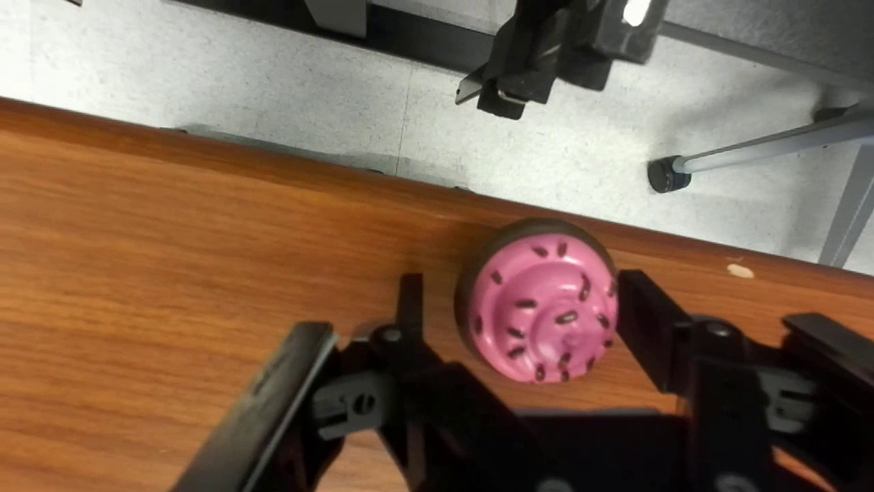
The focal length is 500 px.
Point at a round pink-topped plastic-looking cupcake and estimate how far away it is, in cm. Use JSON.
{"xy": [535, 292], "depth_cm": 13.7}
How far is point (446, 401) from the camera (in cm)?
9.1
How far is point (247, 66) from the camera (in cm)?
84.8
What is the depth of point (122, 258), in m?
0.160
